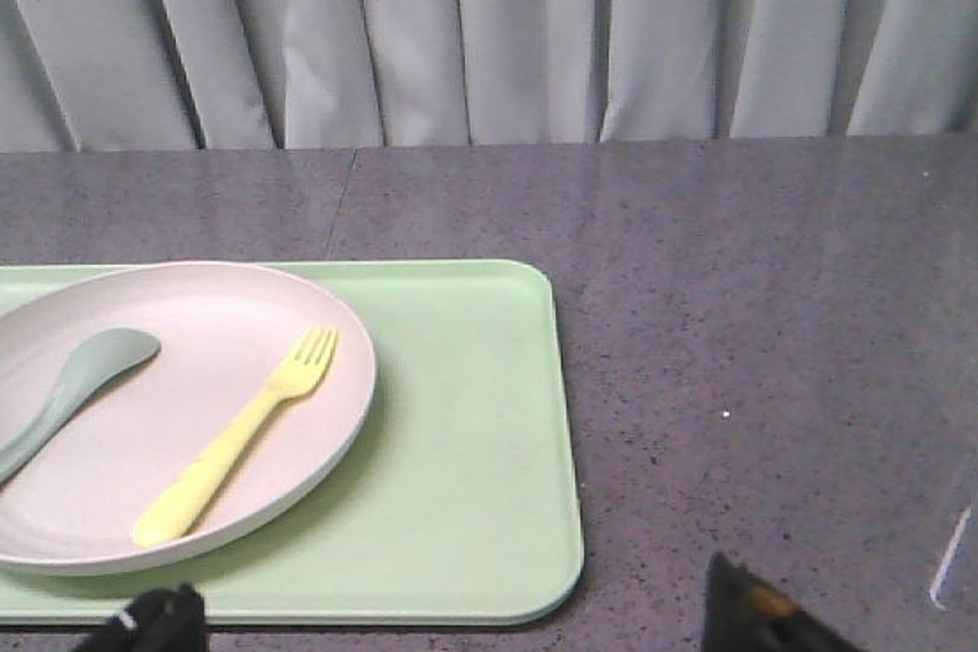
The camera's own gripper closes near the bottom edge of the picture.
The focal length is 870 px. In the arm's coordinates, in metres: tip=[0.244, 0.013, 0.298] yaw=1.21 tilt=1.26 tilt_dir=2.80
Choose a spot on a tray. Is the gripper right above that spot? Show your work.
Tray: pixel (442, 523)
Going straight down, the gripper lands: below the picture
Error right in the picture ~ -0.013 m
Error up in the picture ~ 0.198 m
Picture right, in the arm's axes = (cos(yaw), sin(yaw)) = (cos(1.21), sin(1.21)) = (0.353, 0.936)
Picture up, in the arm's axes = (-sin(yaw), cos(yaw)) = (-0.936, 0.353)
Move = error right * picture right + error up * picture up = -0.013 * (0.353, 0.936) + 0.198 * (-0.936, 0.353) = (-0.190, 0.058) m
Goal = tip + move = (0.244, 0.013) + (-0.190, 0.058) = (0.054, 0.071) m
Length of the move = sqrt((-0.190)**2 + 0.058**2) = 0.199 m
Lined up (within 0.02 m)? 0.199 >= 0.02, so no
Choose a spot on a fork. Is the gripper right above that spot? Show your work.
Fork: pixel (297, 377)
Going straight down, the gripper lands: below the picture
Error right in the picture ~ -0.087 m
Error up in the picture ~ 0.303 m
Picture right, in the arm's axes = (cos(yaw), sin(yaw)) = (cos(1.21), sin(1.21)) = (0.353, 0.936)
Picture up, in the arm's axes = (-sin(yaw), cos(yaw)) = (-0.936, 0.353)
Move = error right * picture right + error up * picture up = -0.087 * (0.353, 0.936) + 0.303 * (-0.936, 0.353) = (-0.314, 0.026) m
Goal = tip + move = (0.244, 0.013) + (-0.314, 0.026) = (-0.070, 0.039) m
Length of the move = sqrt((-0.314)**2 + 0.026**2) = 0.315 m
Lined up (within 0.02 m)? 0.315 >= 0.02, so no
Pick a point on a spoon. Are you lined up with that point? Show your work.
Spoon: pixel (114, 350)
Going straight down, the gripper lands: below the picture
Error right in the picture ~ -0.184 m
Error up in the picture ~ 0.315 m
Picture right, in the arm's axes = (cos(yaw), sin(yaw)) = (cos(1.21), sin(1.21)) = (0.353, 0.936)
Picture up, in the arm's axes = (-sin(yaw), cos(yaw)) = (-0.936, 0.353)
Move = error right * picture right + error up * picture up = -0.184 * (0.353, 0.936) + 0.315 * (-0.936, 0.353) = (-0.360, -0.061) m
Goal = tip + move = (0.244, 0.013) + (-0.360, -0.061) = (-0.116, -0.048) m
Length of the move = sqrt((-0.360)**2 + (-0.061)**2) = 0.365 m
Lined up (within 0.02 m)? 0.365 >= 0.02, so no
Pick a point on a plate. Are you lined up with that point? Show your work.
Plate: pixel (226, 320)
Going straight down, the gripper lands: below the picture
Error right in the picture ~ -0.134 m
Error up in the picture ~ 0.355 m
Picture right, in the arm's axes = (cos(yaw), sin(yaw)) = (cos(1.21), sin(1.21)) = (0.353, 0.936)
Picture up, in the arm's axes = (-sin(yaw), cos(yaw)) = (-0.936, 0.353)
Move = error right * picture right + error up * picture up = -0.134 * (0.353, 0.936) + 0.355 * (-0.936, 0.353) = (-0.380, 0.000) m
Goal = tip + move = (0.244, 0.013) + (-0.380, 0.000) = (-0.136, 0.013) m
Length of the move = sqrt((-0.380)**2 + 0.000**2) = 0.380 m
Lined up (within 0.02 m)? 0.380 >= 0.02, so no
